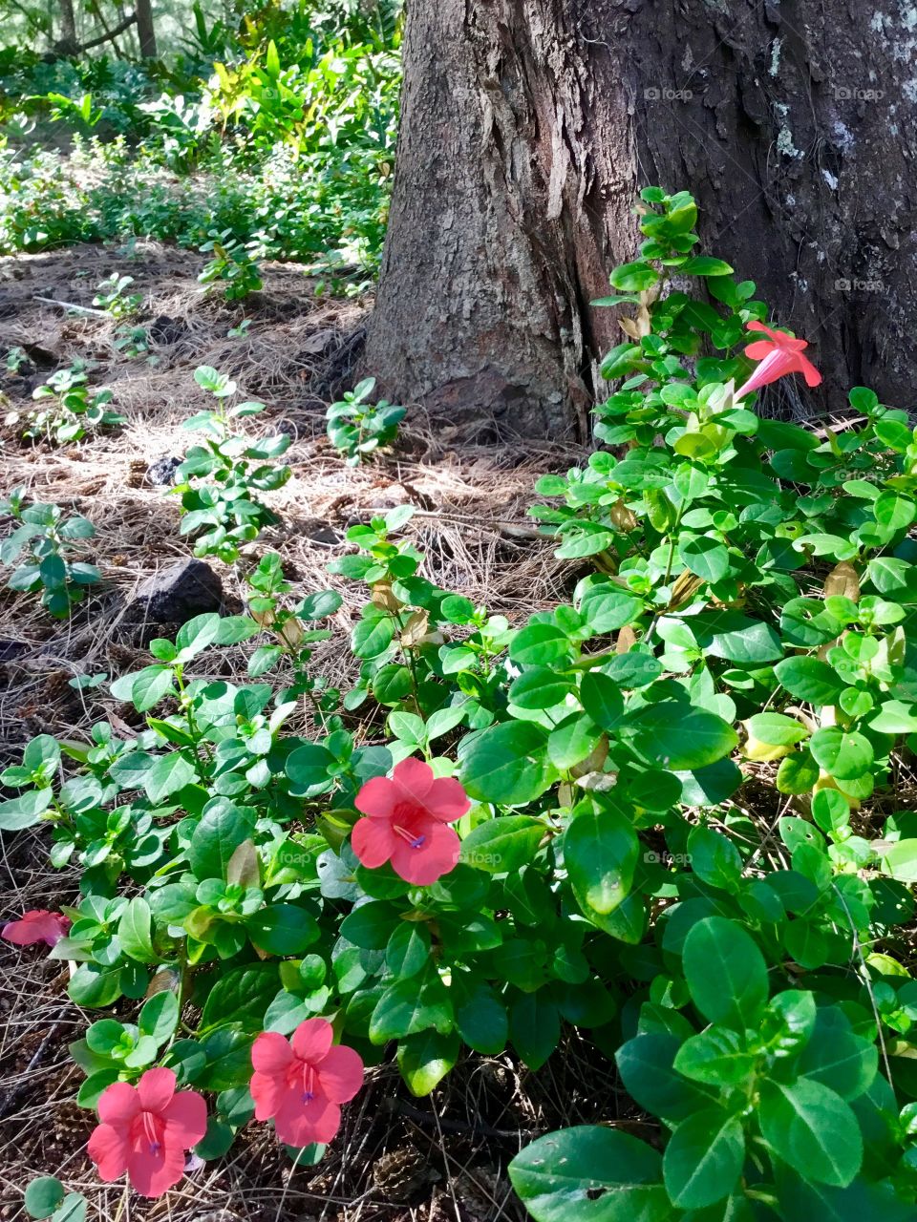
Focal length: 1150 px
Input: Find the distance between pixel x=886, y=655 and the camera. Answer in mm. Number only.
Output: 586
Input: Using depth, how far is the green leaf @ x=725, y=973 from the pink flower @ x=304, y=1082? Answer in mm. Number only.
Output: 194
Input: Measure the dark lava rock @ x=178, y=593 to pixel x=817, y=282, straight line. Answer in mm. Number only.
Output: 545
